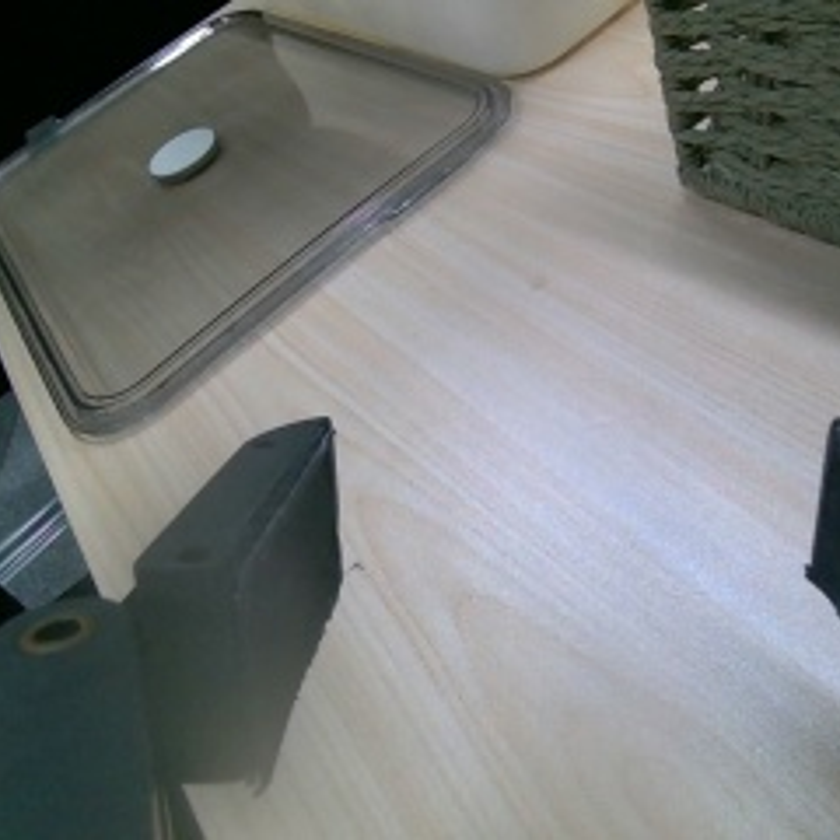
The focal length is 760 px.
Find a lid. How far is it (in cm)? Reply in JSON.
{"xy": [169, 215], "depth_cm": 33.5}
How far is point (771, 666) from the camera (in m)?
0.14
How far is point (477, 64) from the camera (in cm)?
30.7
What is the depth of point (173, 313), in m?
0.28
